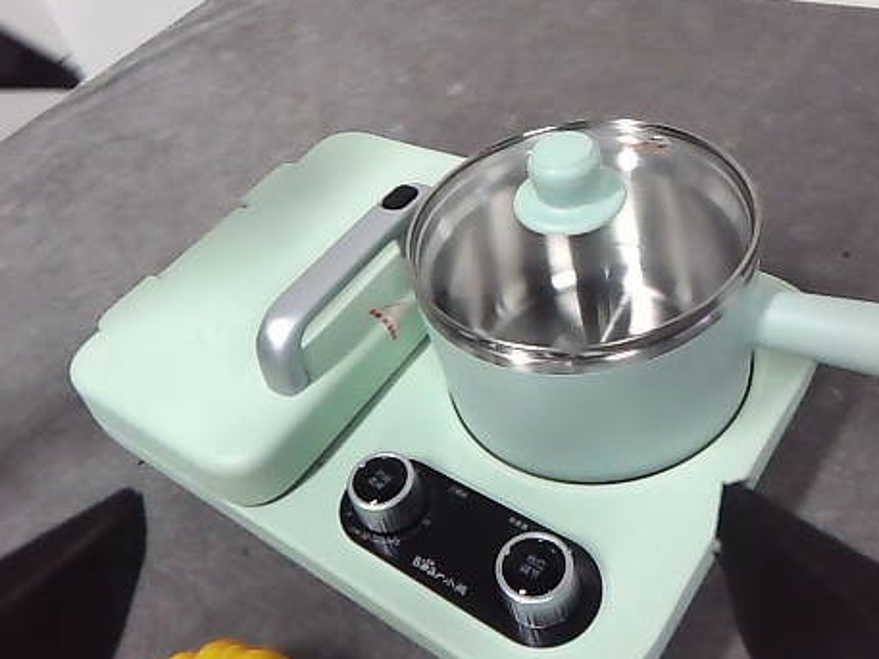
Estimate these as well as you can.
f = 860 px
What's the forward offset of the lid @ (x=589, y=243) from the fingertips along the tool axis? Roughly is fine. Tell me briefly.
The approach depth from the fingertips to the lid @ (x=589, y=243) is about 28cm.
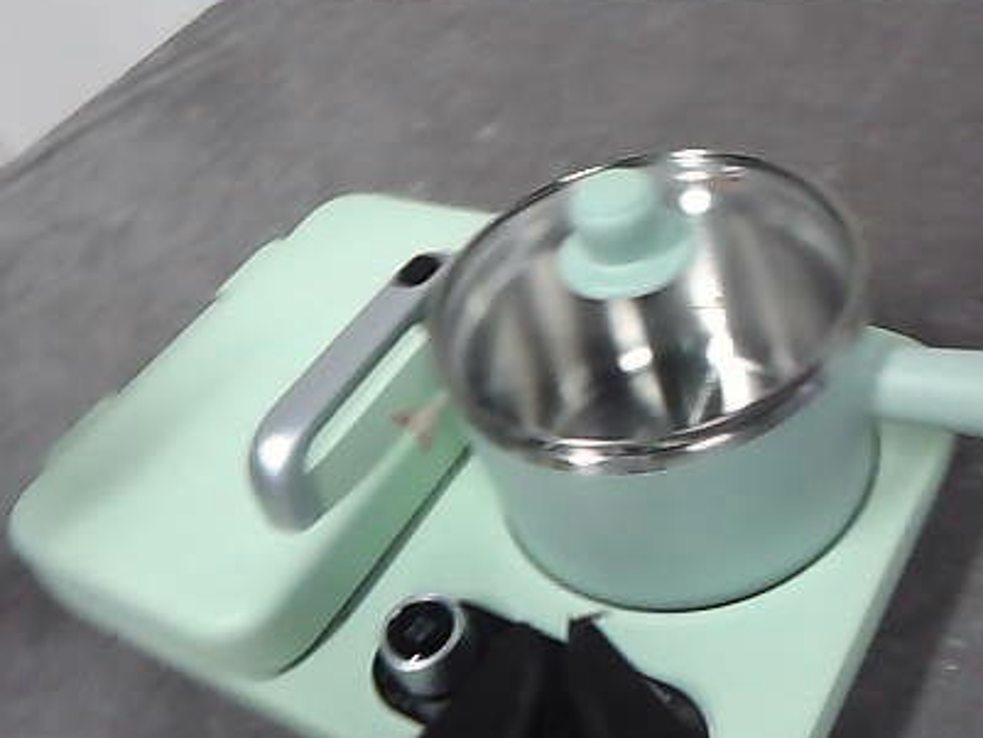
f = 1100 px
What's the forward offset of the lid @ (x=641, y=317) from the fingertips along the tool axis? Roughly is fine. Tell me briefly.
The approach depth from the fingertips to the lid @ (x=641, y=317) is about 29cm.
